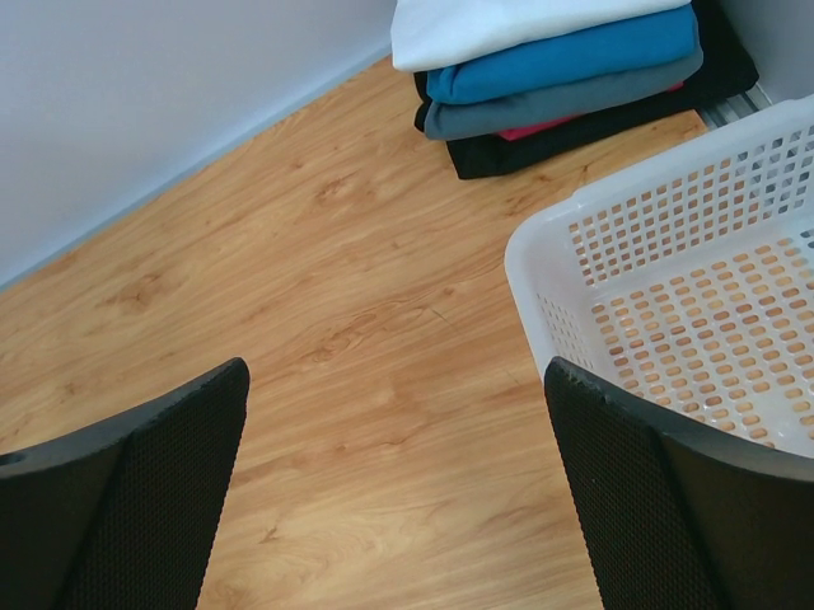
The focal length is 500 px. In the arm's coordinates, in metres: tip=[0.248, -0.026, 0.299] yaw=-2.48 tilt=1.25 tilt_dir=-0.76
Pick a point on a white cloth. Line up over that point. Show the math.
White cloth: pixel (434, 32)
Going straight down, the gripper lands at: (551, 442)
Gap right in the image ≈ -0.035 m
Gap up in the image ≈ 0.311 m
Image right, in the arm's axes = (cos(yaw), sin(yaw)) = (cos(-2.48), sin(-2.48)) = (-0.789, -0.614)
Image up, in the arm's axes = (-sin(yaw), cos(yaw)) = (0.614, -0.789)
Move = gap right * image right + gap up * image up = -0.035 * (-0.789, -0.614) + 0.311 * (0.614, -0.789) = (0.219, -0.224) m
Goal = tip + move = (0.248, -0.026) + (0.219, -0.224) = (0.467, -0.250) m
Distance to move = sqrt(0.219^2 + (-0.224)^2) = 0.313 m
Lined up to begin with (within 0.02 m)? 0.313 >= 0.02, so no
